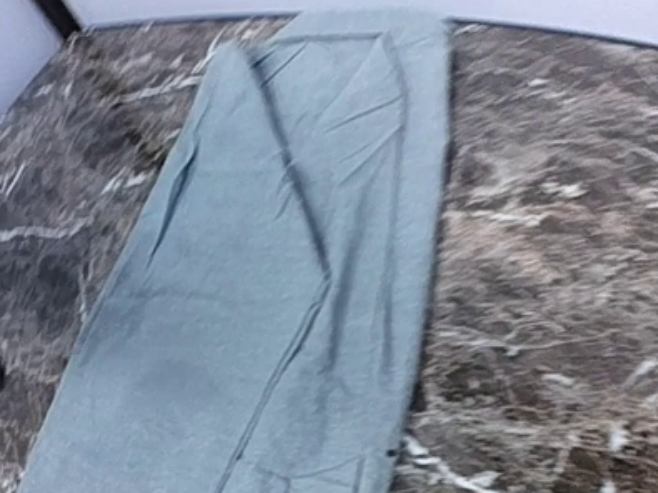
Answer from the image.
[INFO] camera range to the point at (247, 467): 0.293 m
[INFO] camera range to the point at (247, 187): 0.400 m
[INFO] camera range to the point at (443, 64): 0.428 m
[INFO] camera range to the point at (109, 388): 0.352 m
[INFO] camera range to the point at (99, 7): 0.688 m
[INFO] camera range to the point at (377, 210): 0.370 m
